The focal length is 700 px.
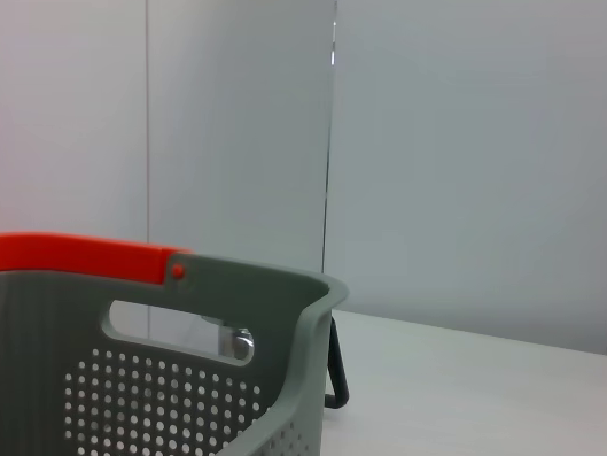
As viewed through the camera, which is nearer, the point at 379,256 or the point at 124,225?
the point at 124,225

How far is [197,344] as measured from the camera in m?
0.715

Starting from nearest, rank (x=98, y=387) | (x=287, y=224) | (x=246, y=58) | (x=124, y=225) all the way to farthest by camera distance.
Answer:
(x=98, y=387), (x=124, y=225), (x=246, y=58), (x=287, y=224)

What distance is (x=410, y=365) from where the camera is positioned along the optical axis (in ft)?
2.534

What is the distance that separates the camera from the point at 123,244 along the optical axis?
1.453 feet

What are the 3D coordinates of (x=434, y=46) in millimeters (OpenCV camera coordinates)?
(168, -234, 910)

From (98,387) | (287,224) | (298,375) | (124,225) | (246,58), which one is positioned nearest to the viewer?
(298,375)

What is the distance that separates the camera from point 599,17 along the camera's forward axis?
0.849 m

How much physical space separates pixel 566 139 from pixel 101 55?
1.898ft

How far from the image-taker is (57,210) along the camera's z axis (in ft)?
1.748

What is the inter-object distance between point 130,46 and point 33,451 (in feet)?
1.081

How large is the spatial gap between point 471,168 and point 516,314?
0.658ft

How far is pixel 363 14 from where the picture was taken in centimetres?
93.4

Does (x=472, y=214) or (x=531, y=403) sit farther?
(x=472, y=214)

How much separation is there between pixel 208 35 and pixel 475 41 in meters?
0.371

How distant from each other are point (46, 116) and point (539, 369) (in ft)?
1.884

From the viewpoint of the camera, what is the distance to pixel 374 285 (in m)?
0.974

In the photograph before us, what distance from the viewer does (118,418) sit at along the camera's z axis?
17.84 inches

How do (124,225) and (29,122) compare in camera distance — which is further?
(124,225)

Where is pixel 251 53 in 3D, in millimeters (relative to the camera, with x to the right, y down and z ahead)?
(-57, -192, 776)

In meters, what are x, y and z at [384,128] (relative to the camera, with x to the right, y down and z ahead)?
(0.109, -0.134, 0.944)

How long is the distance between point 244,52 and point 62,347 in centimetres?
41.6

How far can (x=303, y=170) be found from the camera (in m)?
0.922
